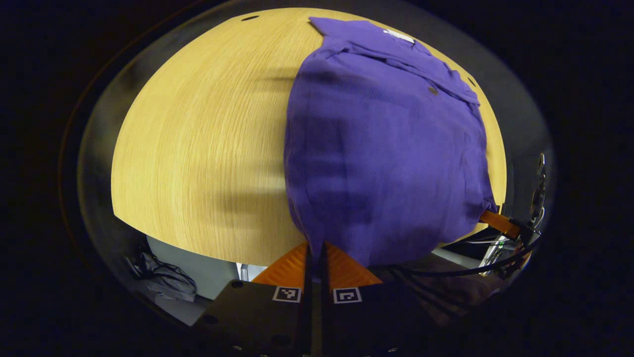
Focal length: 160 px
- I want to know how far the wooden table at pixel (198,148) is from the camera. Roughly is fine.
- ~15 cm
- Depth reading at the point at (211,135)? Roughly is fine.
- ~16 cm
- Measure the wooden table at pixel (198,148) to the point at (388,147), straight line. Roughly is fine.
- ~24 cm
